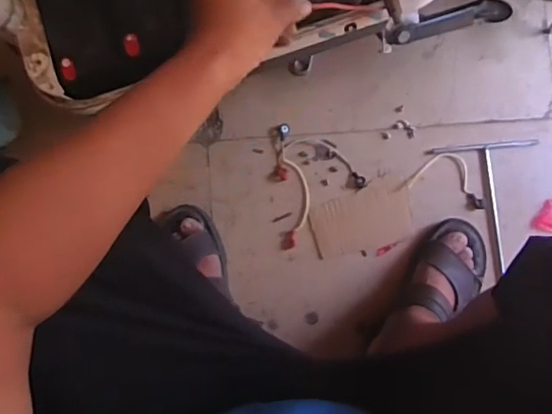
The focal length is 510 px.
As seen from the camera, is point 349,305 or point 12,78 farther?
point 349,305

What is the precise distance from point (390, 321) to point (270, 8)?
19.38 inches

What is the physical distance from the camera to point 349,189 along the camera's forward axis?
2.751 ft

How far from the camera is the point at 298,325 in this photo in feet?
2.699

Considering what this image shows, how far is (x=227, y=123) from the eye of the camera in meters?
0.851

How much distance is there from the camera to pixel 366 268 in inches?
32.54

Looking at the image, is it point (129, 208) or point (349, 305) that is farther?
point (349, 305)

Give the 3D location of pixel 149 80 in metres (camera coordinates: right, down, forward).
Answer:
(-0.090, -0.090, 0.366)

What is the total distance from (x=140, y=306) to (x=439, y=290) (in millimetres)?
482

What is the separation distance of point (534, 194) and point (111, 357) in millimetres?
718

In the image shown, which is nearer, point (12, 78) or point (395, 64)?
point (12, 78)

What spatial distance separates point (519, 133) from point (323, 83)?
0.342 metres

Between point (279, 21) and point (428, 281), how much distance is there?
482 millimetres

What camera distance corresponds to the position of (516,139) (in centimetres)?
84.5

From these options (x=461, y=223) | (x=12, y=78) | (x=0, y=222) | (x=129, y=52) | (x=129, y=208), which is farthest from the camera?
(x=461, y=223)

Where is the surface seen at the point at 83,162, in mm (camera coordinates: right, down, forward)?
(-122, -29, 329)

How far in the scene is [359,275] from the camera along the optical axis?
0.825 metres

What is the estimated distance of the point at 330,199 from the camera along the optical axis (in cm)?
83.8

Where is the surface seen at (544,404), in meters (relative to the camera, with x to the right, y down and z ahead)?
(0.226, 0.166, 0.424)

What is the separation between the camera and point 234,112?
2.785 feet

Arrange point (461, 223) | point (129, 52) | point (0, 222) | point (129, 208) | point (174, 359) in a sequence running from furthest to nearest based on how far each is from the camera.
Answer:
point (461, 223), point (129, 52), point (174, 359), point (129, 208), point (0, 222)

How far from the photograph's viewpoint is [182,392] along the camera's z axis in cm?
45.8

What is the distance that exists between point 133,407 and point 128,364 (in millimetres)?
35
